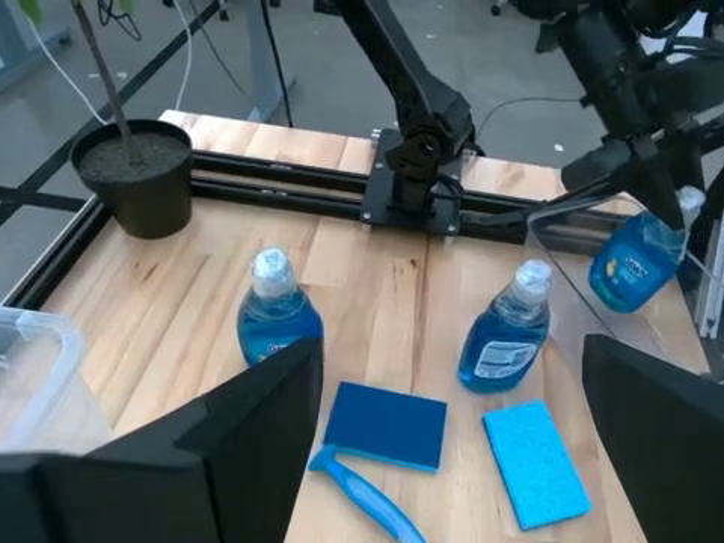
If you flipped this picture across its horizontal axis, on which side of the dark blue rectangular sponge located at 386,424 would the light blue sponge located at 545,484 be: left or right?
right
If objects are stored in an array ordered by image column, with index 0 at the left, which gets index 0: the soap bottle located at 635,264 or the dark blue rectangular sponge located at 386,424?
the dark blue rectangular sponge
